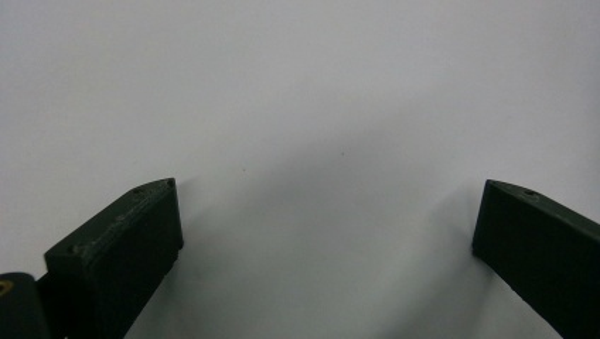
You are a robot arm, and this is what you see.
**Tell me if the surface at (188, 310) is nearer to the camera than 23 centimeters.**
Yes

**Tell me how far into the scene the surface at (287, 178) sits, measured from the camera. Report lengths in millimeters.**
It's 110 millimeters away.

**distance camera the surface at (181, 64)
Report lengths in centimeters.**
Maybe 13.5 centimeters.

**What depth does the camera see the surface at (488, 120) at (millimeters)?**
Close to 119 millimeters.

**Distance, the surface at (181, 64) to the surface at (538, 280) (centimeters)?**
Close to 14.5 centimeters.

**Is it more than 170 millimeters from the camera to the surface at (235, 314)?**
No

